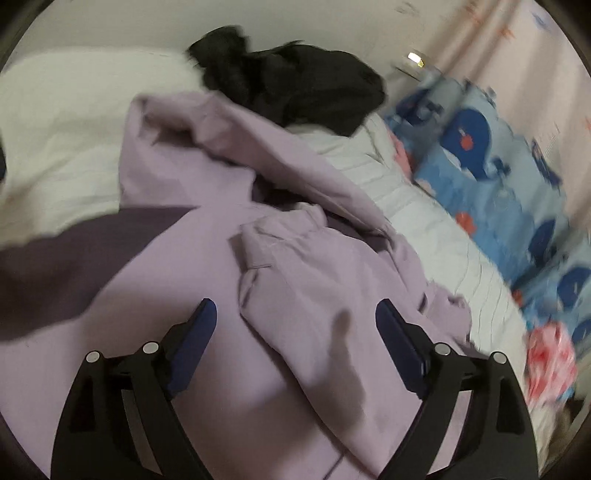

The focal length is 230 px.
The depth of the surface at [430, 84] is 24 inches.
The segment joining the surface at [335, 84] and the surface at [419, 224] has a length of 16 inches.
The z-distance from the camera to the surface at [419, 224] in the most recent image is 19 inches.
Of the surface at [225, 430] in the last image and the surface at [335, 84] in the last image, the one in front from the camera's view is the surface at [225, 430] in the last image.
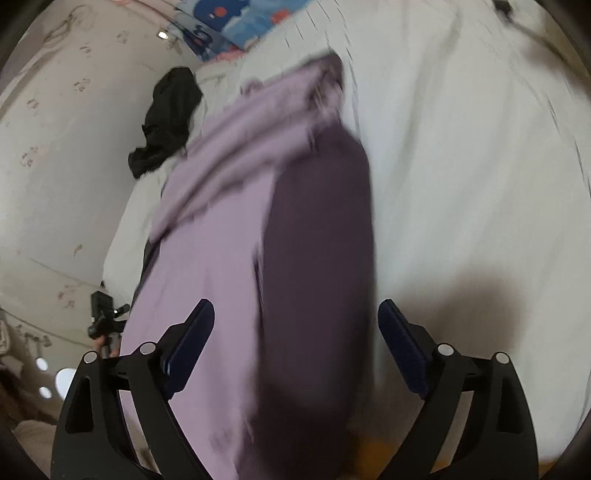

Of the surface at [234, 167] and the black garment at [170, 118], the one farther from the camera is the black garment at [170, 118].
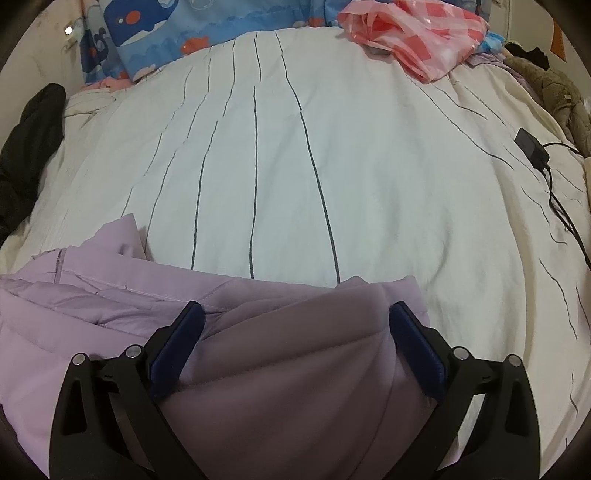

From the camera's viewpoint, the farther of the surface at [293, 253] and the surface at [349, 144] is the surface at [349, 144].
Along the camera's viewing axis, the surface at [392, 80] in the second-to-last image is 9 inches out.
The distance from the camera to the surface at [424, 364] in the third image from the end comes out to 2 inches.
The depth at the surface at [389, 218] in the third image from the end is 17 inches.
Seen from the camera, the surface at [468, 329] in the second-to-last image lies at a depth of 4 inches.
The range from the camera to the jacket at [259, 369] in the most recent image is 4 inches.
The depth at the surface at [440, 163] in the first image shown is 26 inches.
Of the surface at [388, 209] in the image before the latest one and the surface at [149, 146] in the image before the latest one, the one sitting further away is the surface at [149, 146] in the image before the latest one.
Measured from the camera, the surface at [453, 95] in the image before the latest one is 7 inches away.
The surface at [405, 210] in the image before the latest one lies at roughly 7 inches from the camera.
